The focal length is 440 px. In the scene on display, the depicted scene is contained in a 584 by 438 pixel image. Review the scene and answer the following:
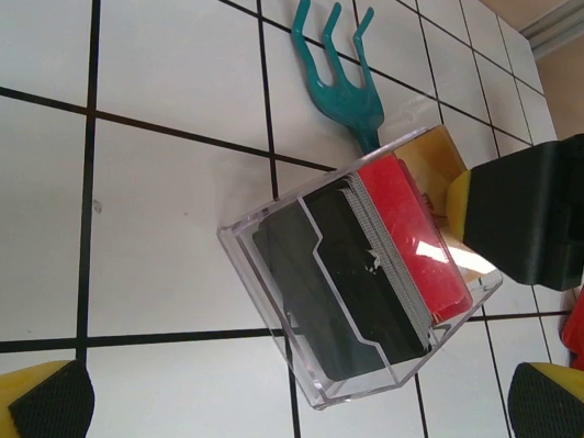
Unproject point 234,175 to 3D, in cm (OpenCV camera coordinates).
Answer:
(-3.1, -2.3, 23.4)

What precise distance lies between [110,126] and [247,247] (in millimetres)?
85

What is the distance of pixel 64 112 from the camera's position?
7.37 inches

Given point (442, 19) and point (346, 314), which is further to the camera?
point (442, 19)

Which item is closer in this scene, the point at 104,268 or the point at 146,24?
the point at 104,268

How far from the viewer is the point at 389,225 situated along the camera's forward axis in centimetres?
20.9

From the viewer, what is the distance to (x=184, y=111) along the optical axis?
226 millimetres

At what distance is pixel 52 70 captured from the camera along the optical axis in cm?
18.9

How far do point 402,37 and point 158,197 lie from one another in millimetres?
298

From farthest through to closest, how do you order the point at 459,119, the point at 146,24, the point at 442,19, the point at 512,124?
the point at 512,124 → the point at 442,19 → the point at 459,119 → the point at 146,24

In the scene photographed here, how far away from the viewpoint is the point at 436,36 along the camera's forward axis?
1.457ft

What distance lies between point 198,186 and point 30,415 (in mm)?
152

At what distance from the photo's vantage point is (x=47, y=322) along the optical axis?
160 millimetres

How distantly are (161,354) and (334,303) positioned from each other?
80mm

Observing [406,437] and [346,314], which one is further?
[406,437]

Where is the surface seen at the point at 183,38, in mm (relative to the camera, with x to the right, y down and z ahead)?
(-60, -99, 240)

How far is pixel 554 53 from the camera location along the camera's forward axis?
25.95 inches

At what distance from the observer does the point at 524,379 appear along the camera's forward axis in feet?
0.29

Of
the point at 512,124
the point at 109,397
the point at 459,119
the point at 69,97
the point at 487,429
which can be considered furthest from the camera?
the point at 512,124

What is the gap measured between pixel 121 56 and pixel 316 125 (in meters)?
0.13

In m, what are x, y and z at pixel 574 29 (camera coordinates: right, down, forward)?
(0.416, -0.279, 0.633)

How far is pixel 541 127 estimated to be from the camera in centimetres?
56.4

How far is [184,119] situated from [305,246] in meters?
0.09
